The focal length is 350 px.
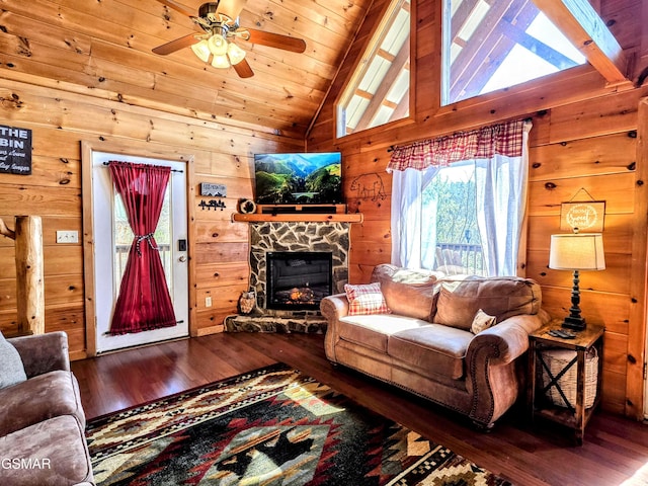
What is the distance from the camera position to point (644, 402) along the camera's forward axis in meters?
2.37

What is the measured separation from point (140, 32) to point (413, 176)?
9.86 feet

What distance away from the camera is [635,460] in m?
1.98

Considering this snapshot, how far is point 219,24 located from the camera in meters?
2.20

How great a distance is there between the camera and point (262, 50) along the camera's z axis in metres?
3.90

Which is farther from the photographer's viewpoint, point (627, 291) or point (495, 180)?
point (495, 180)

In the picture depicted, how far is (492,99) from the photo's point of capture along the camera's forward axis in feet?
10.2

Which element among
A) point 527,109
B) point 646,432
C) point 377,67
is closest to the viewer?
point 646,432

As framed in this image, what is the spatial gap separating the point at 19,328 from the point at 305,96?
12.8 feet

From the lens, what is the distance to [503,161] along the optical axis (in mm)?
3004

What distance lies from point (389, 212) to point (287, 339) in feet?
6.31

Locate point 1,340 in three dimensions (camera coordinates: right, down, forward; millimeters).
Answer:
(-1822, 552, 1965)

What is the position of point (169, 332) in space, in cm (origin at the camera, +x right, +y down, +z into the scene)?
(-180, 105, 406)

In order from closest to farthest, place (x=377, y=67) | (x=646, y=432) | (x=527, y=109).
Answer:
(x=646, y=432)
(x=527, y=109)
(x=377, y=67)

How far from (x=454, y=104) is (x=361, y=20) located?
179 centimetres

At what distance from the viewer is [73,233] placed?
3.43m

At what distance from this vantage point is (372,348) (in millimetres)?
2914

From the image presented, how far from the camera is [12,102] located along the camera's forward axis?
3102mm

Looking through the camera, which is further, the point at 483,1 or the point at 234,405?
the point at 483,1

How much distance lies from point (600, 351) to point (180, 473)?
9.53 ft

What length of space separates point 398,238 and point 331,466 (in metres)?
2.49

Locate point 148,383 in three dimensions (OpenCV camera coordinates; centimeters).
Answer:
(-151, 121, 300)

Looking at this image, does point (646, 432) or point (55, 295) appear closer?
point (646, 432)
